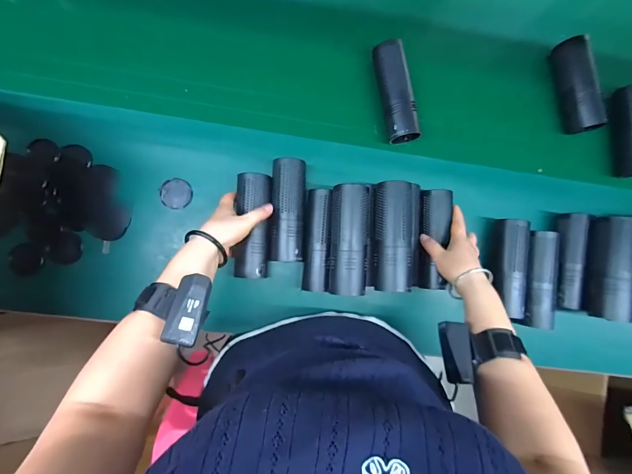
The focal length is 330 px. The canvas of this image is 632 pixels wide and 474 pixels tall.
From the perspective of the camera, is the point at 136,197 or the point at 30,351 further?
the point at 30,351

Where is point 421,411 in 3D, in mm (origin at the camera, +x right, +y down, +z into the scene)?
(71, 118, 225)

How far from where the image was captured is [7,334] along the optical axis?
109.5 centimetres

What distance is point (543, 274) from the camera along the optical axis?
1.836 ft

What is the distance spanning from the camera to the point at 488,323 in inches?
15.95

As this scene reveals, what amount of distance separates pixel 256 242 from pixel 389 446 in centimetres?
36.5

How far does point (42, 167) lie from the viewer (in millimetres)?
527

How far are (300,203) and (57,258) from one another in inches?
15.68

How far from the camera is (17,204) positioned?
20.20 inches

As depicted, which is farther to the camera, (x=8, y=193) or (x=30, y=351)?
(x=30, y=351)

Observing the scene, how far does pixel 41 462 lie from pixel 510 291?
61.4 centimetres

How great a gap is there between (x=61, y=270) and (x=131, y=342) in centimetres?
30.5

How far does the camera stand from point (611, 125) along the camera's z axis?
633 mm

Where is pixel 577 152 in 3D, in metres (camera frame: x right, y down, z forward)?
(0.534, -0.172, 0.678)

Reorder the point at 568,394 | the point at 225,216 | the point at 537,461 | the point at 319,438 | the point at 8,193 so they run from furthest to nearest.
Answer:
the point at 568,394, the point at 8,193, the point at 225,216, the point at 537,461, the point at 319,438

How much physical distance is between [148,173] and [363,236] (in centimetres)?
37.1

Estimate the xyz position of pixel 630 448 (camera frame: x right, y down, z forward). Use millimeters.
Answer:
(774, 520, 818)

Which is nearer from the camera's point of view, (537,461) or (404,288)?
(537,461)

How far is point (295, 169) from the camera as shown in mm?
527

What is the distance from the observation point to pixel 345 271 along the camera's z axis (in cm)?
48.5

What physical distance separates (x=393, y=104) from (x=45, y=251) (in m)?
0.611

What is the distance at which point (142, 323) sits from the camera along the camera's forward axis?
1.119 ft

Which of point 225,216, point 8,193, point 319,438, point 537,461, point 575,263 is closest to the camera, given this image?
point 319,438
